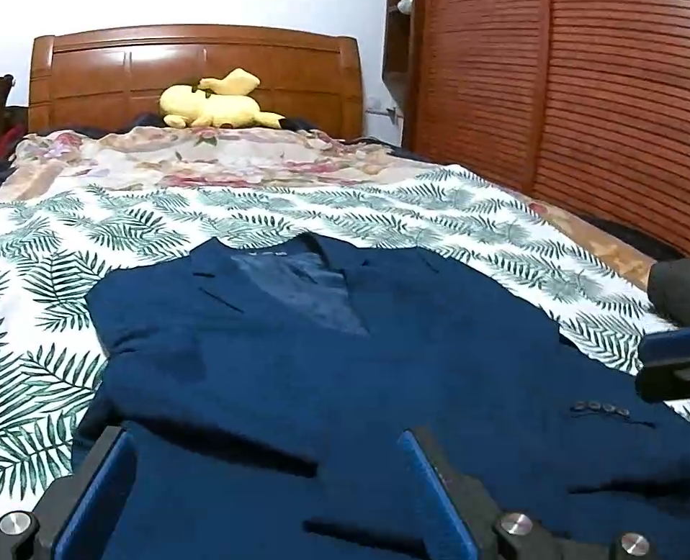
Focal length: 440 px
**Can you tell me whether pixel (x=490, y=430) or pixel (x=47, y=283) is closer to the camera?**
pixel (x=490, y=430)

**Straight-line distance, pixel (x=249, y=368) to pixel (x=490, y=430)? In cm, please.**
16.1

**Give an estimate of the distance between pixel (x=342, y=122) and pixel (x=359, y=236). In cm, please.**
128.0

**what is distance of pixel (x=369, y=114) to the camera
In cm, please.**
184.6

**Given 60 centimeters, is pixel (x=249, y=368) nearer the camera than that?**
Yes.

